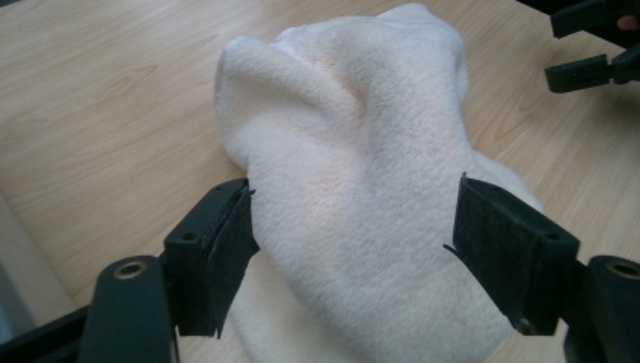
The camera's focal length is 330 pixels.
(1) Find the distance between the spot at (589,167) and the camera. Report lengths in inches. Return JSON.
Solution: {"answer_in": 10.6}
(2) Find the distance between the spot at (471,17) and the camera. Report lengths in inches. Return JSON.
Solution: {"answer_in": 15.0}
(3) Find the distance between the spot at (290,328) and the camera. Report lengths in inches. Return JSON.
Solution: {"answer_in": 7.4}
